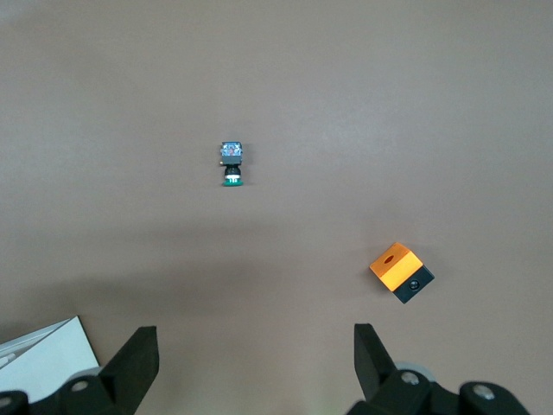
[request] How far does the spot at (439, 358) lie from the point of view of this shot? [mm] Return JSON.
[reply] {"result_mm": 670}
[request] What is the distance between the camera and the spot at (172, 259)? [mm] Return JSON.
[reply] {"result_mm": 654}
[request] What's the distance to the spot at (320, 190) from the camera position? [mm] Return JSON.
[reply] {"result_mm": 632}
[request] Estimate how far from the lens the spot at (180, 128) is. [mm] Return JSON.
[reply] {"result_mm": 624}
[request] Camera-to-spot at (318, 335) range? [mm] Return JSON.
[reply] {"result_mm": 669}
